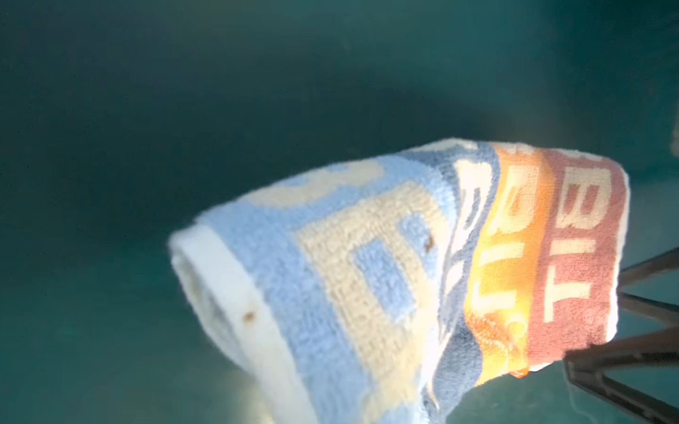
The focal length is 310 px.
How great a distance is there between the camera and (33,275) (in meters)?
0.144

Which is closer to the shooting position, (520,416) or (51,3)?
(51,3)

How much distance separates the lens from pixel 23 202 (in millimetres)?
140

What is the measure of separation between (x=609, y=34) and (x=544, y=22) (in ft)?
0.175

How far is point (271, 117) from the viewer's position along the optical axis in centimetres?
15.5

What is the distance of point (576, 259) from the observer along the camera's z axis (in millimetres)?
150

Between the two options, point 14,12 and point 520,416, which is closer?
point 14,12

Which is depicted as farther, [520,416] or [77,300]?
[520,416]

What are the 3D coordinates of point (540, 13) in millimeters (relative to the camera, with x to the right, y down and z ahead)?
(119, -109, 178)

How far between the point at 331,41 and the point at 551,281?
158 millimetres

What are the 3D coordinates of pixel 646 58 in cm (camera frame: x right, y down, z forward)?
(21.1, -9.9, 19.9)

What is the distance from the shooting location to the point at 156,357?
158 mm

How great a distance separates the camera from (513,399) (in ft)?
0.697

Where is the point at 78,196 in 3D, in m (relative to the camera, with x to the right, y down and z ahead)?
(-0.108, -0.006, 0.144)

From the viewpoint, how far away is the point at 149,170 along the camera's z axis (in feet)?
0.486

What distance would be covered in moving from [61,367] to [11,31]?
12.8 centimetres

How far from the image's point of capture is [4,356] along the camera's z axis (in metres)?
0.145

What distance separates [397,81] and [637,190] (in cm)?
20.4

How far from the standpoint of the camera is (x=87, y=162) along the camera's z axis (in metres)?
0.143

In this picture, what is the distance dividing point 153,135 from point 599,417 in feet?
1.213

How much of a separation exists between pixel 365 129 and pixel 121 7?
0.358ft
